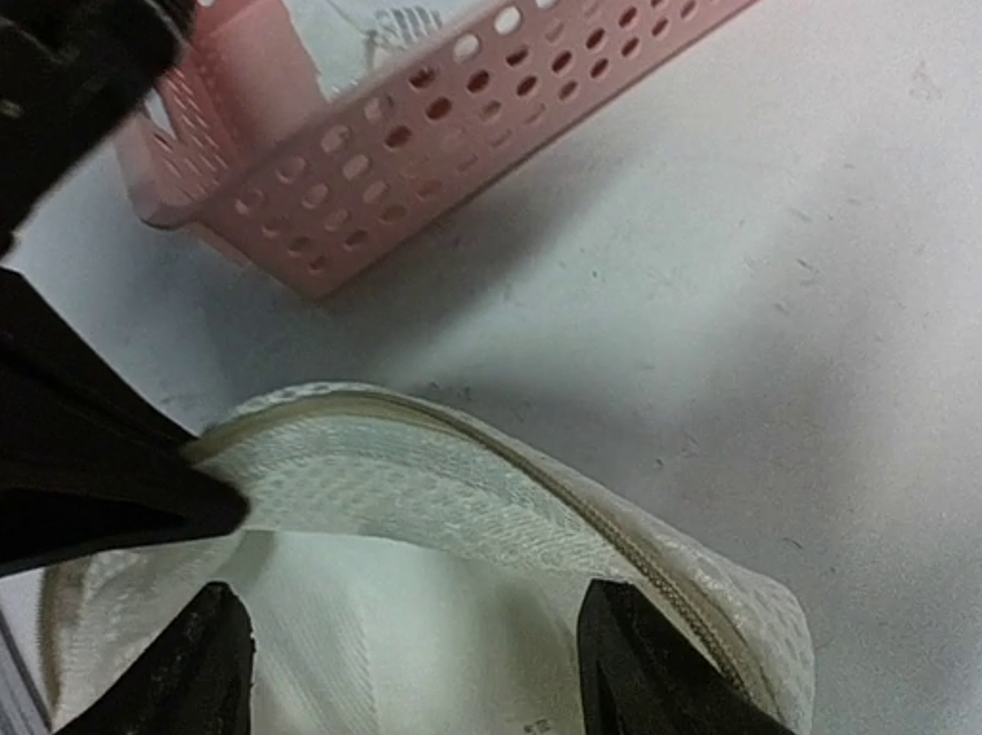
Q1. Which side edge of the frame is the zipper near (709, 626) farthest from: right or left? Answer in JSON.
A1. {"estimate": "left"}

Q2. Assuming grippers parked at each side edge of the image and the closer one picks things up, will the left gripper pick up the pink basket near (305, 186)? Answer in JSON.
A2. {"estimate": "yes"}

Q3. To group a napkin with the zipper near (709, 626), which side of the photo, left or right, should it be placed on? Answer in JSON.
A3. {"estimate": "right"}

